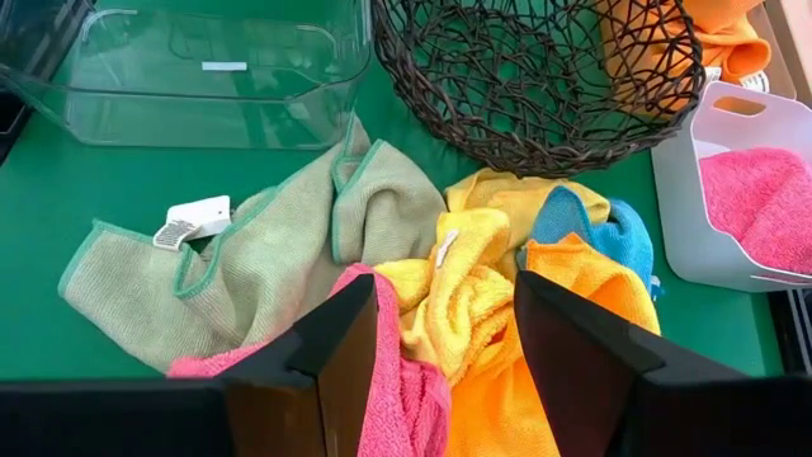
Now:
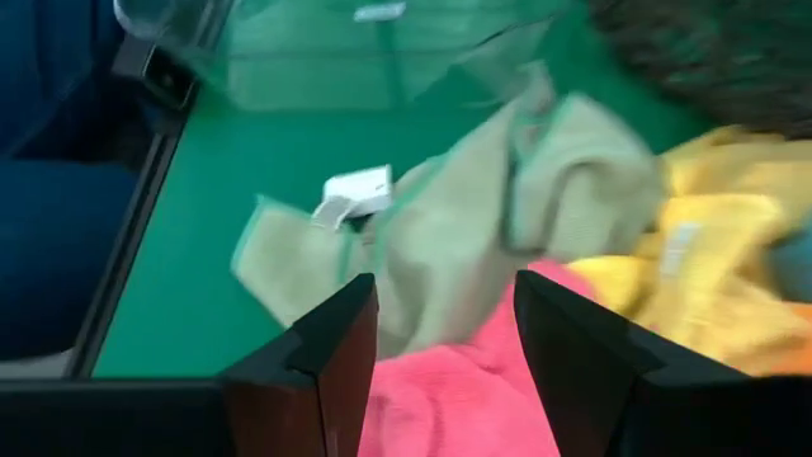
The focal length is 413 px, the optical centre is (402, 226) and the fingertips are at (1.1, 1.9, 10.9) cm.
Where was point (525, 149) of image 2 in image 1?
[344, 181]
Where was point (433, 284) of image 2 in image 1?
[265, 291]
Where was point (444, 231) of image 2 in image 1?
[277, 248]
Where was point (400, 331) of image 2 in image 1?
[234, 334]
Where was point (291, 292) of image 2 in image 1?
[125, 308]
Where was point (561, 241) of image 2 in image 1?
[369, 251]
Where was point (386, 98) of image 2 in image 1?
[227, 137]
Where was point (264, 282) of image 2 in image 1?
[95, 300]
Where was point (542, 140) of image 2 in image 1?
[355, 174]
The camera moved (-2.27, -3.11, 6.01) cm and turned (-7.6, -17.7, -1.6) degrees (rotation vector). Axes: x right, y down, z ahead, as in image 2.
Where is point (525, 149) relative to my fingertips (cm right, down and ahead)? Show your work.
Match in image 1: (344, 181)
Lens distortion: small
With the camera's turn undone = (344, 181) rotated by (7.6, 17.7, 1.6) degrees = (475, 124)
Parallax in x = 475 - 525 = -50 px
Pixels from centre = 475 - 402 = 73 px
Depth = (focal length × move right - pixels from centre × move ahead) / parallax = (413 × (-2.27) - 73 × 6.01) / (-50) = (-937.51 - 438.73) / (-50) = -1376.24 / (-50) = 27.5 cm
Right of the camera = (x - centre x) × depth / focal length = (525 - 402) × 27.5 / 413 = 8.2 cm
Down from the camera = (y - centre y) × depth / focal length = (149 - 226) × 27.5 / 413 = -5.1 cm
From the fingertips = (right, down, depth) - fingertips = (8.2, -5.1, 27.5) - (1.1, 1.9, 10.9) = (7.1, -7.0, 16.6) cm
Between the fingers? no
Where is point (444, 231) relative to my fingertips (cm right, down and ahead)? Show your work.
Match in image 1: (277, 248)
Lens distortion: small
With the camera's turn undone = (277, 248) rotated by (7.6, 17.7, 1.6) degrees = (408, 191)
Parallax in y = 191 - 231 = -40 px
Pixels from centre = 191 - 226 = -35 px
Depth = (focal length × move down - pixels from centre × move ahead) / parallax = (413 × (-3.11) - (-35) × 6.01) / (-40) = (-1284.43 - (-210.35)) / (-40) = -1074.08 / (-40) = 26.9 cm
Right of the camera = (x - centre x) × depth / focal length = (444 - 402) × 26.9 / 413 = 2.7 cm
Down from the camera = (y - centre y) × depth / focal length = (231 - 226) × 26.9 / 413 = 0.3 cm
From the fingertips = (right, down, depth) - fingertips = (2.7, 0.3, 26.9) - (1.1, 1.9, 10.9) = (1.6, -1.6, 16.0) cm
Between the fingers? no
